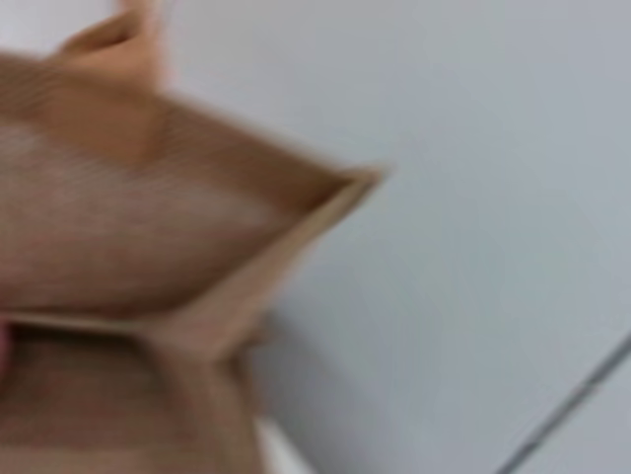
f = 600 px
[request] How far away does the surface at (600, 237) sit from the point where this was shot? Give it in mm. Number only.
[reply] 284
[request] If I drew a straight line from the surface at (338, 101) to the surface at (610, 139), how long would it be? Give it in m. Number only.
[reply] 0.158
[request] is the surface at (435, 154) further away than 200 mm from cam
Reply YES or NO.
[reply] YES.
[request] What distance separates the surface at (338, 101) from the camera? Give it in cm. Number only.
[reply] 36.8
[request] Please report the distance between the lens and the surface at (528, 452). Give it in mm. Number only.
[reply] 320
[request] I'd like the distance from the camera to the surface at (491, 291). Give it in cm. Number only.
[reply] 32.2
